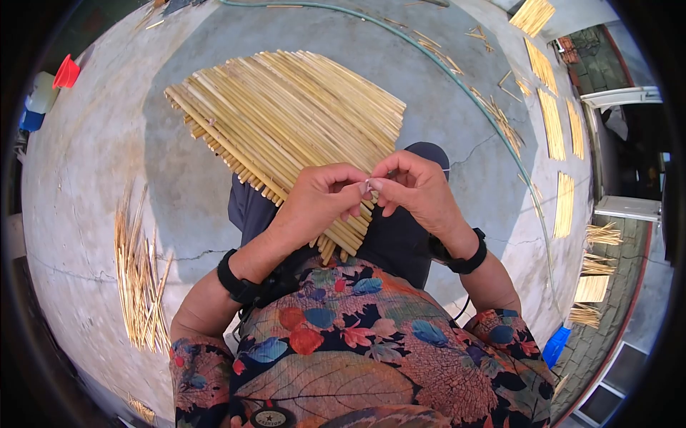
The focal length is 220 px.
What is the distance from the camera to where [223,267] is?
224 millimetres

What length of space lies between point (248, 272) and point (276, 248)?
4.5cm

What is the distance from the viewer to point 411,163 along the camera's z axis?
22.2cm

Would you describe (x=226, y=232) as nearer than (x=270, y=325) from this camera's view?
No

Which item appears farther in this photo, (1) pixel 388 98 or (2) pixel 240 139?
(1) pixel 388 98

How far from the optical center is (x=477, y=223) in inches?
35.41

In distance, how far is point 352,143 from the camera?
45.2cm

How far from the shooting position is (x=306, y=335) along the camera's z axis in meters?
0.194

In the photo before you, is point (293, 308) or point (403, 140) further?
point (403, 140)

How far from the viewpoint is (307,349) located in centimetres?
17.7

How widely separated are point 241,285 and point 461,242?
0.256m

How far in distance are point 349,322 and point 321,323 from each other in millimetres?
30

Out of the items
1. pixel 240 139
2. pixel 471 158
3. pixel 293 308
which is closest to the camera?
pixel 293 308

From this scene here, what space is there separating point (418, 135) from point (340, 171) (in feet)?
2.329

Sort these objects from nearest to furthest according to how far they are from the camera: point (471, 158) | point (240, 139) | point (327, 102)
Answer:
point (240, 139)
point (327, 102)
point (471, 158)

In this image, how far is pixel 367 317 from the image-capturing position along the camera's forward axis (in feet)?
0.740

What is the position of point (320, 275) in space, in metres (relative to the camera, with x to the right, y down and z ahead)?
(-0.032, 0.089, 0.301)

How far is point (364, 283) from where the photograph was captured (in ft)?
0.944

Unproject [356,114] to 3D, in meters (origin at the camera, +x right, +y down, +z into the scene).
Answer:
(0.034, -0.245, 0.514)

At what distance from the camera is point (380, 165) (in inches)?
9.43

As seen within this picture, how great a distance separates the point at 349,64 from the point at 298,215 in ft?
2.609

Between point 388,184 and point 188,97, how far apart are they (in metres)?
0.299

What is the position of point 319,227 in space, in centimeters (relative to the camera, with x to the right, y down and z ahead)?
(-2.3, 1.5, 21.3)
